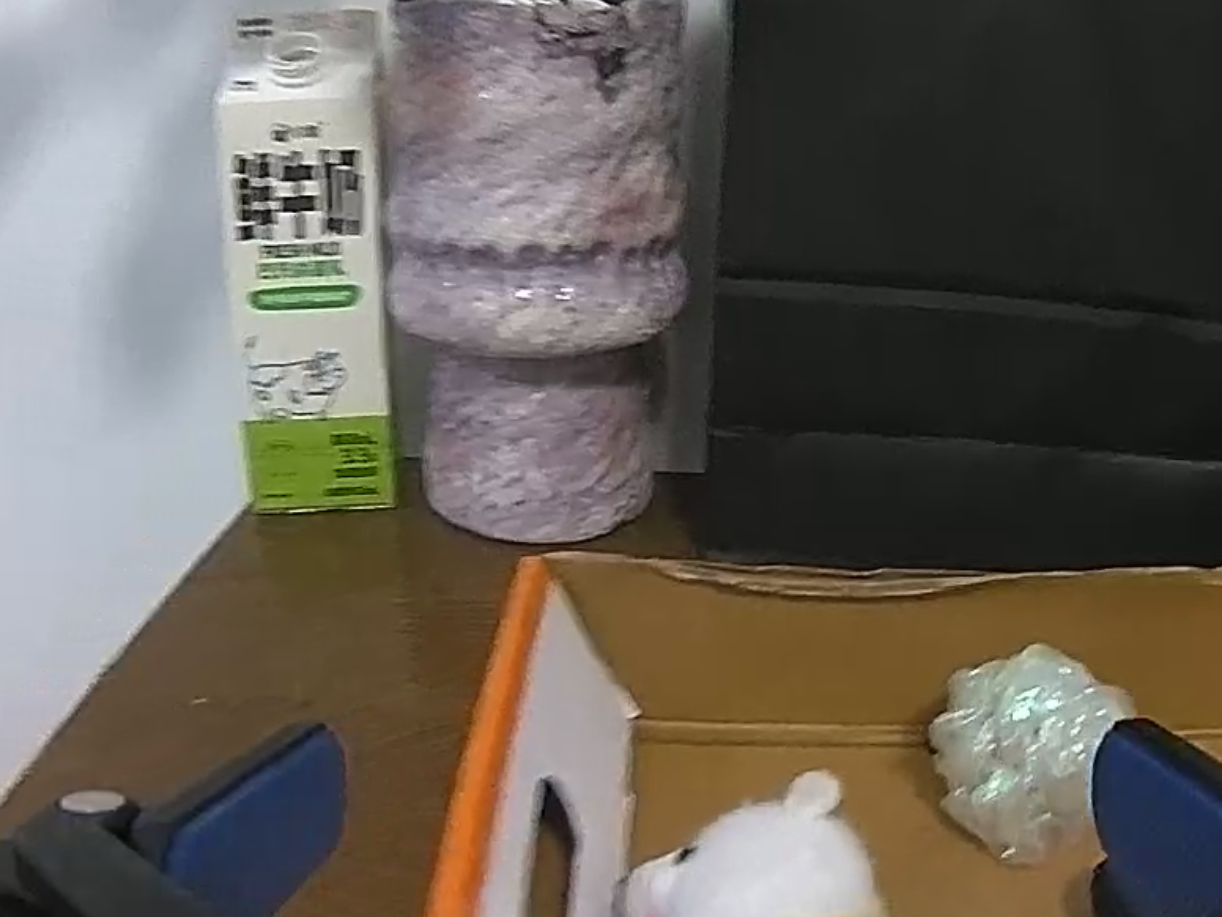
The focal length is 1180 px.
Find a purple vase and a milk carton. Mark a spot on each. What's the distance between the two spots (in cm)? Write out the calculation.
Purple vase: pixel (534, 193), depth: about 46.0 cm
Milk carton: pixel (298, 128), depth: about 48.4 cm
Gap across the image: about 11.9 cm
Depth gap = 48.4 - 46.0 = 2.4 cm
Distance = sqrt(gap across the image^2 + depth gap^2) = sqrt(11.9^2 + 2.4^2) = 12.1 cm
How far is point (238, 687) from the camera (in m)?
0.42
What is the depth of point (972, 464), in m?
0.51
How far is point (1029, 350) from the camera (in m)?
0.49
